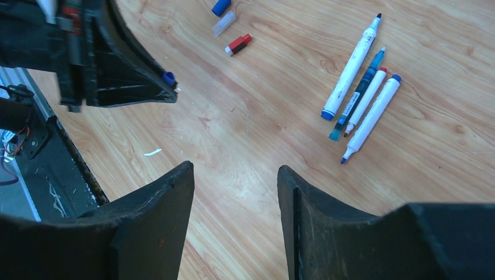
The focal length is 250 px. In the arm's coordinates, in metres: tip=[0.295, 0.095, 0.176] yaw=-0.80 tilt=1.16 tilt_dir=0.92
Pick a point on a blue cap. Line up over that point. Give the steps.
Blue cap: pixel (217, 11)
Spot straight below the gripper: (288, 186)
Gap right in the image ≈ -0.094 m
Gap up in the image ≈ 0.267 m
Image right, in the arm's axes = (cos(yaw), sin(yaw)) = (cos(-0.80), sin(-0.80)) = (0.697, -0.717)
Image up, in the arm's axes = (-sin(yaw), cos(yaw)) = (0.717, 0.697)
Move = gap right × image right + gap up × image up = -0.094 × (0.697, -0.717) + 0.267 × (0.717, 0.697) = (0.126, 0.253) m
Goal = tip + move = (0.295, 0.095) + (0.126, 0.253) = (0.421, 0.348) m
Distance to move = √(0.126² + 0.253²) = 0.283 m
Lined up before moving (within 0.02 m)? 0.283 ≥ 0.02, so no
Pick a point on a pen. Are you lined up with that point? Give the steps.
Pen: pixel (392, 84)
Spot straight below the gripper: (288, 186)
Gap right in the image ≈ 0.121 m
Gap up in the image ≈ 0.103 m
Image right, in the arm's axes = (cos(yaw), sin(yaw)) = (cos(-0.80), sin(-0.80)) = (0.697, -0.717)
Image up, in the arm's axes = (-sin(yaw), cos(yaw)) = (0.717, 0.697)
Move = gap right × image right + gap up × image up = 0.121 × (0.697, -0.717) + 0.103 × (0.717, 0.697) = (0.158, -0.015) m
Goal = tip + move = (0.295, 0.095) + (0.158, -0.015) = (0.453, 0.080) m
Distance to move = √(0.158² + (-0.015)²) = 0.159 m
Lined up (within 0.02 m)? 0.159 ≥ 0.02, so no
